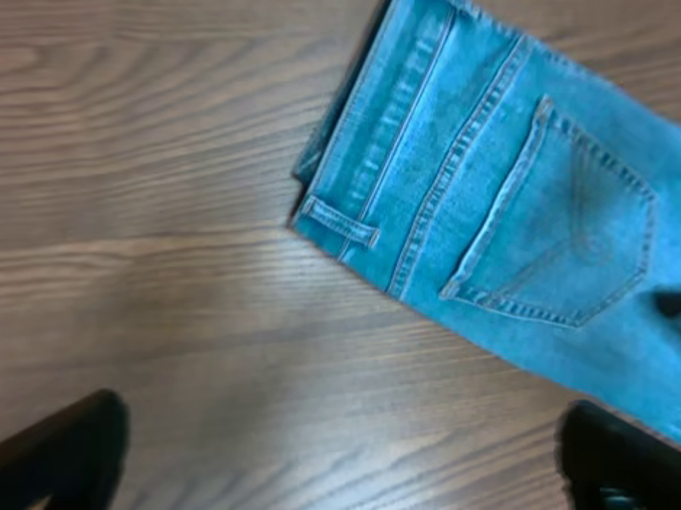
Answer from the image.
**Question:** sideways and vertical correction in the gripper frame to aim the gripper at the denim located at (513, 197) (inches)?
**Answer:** 4.4 inches to the right / 1.4 inches down

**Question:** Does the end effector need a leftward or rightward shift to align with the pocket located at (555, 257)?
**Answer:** right

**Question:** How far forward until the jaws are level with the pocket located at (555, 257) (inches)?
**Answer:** 8.6 inches

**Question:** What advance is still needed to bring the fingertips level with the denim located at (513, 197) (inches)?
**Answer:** 8.9 inches

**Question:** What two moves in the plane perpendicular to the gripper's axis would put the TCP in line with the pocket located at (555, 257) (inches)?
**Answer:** 5.7 inches to the right / 2.9 inches down

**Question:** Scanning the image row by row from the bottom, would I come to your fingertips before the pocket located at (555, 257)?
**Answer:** yes

